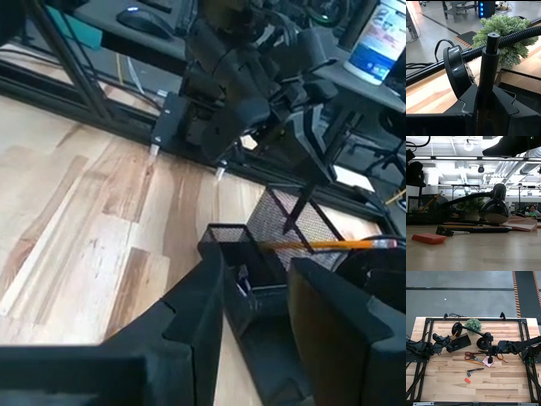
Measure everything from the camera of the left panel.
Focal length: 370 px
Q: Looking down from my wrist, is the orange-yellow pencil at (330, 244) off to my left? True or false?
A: False.
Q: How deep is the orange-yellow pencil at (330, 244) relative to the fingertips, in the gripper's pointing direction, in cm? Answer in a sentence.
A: Projected onto the approach axis, the distance from the fingertips to the orange-yellow pencil at (330, 244) comes to 21.9 cm.
